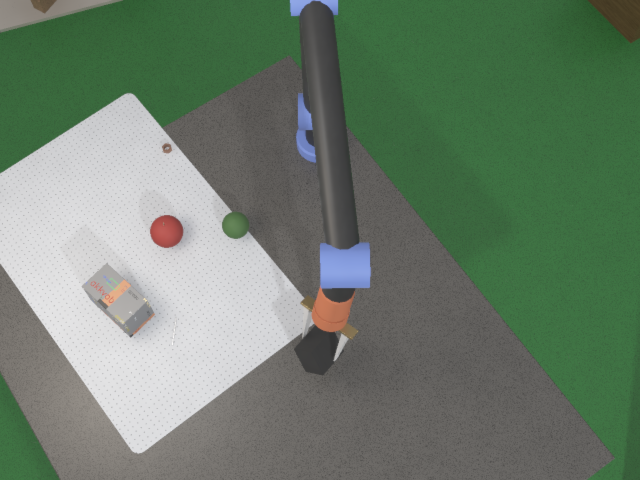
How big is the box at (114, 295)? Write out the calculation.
Physical size ~ 14.0 cm
Edges: (93, 275), (144, 324)
Size in pixels = sqrt((144 - 93)**2 + (324 - 275)**2) = 71 px
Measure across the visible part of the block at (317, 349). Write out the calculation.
Physical size ~ 7.2 cm
Edges: (304, 338), (333, 363)
Size in pixels = sqrt((333 - 304)**2 + (363 - 338)**2) = 38 px
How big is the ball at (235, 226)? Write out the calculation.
Physical size ~ 5.3 cm
Edges: (235, 212), (235, 238)
Size in pixels = 238 - 212 = 26 px
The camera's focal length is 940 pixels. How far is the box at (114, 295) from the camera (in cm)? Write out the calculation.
Depth = focal length * physical size / size in pixels = 940 * 14.0 / 71 = 185.4 cm
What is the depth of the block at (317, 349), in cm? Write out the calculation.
Depth = focal length * physical size / size in pixels = 940 * 7.2 / 38 = 178.1 cm
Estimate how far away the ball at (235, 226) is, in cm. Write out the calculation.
Depth = focal length * physical size / size in pixels = 940 * 5.3 / 26 = 191.6 cm
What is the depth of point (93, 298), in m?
1.834
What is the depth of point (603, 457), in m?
1.761
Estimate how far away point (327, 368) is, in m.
1.765
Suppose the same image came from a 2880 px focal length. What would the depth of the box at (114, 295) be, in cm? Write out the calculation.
Depth = focal length * physical size / size in pixels = 2880 * 14.0 / 71 = 567.9 cm
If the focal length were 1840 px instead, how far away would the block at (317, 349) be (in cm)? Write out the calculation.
Depth = focal length * physical size / size in pixels = 1840 * 7.2 / 38 = 348.6 cm
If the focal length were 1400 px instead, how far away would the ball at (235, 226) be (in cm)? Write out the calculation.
Depth = focal length * physical size / size in pixels = 1400 * 5.3 / 26 = 285.4 cm
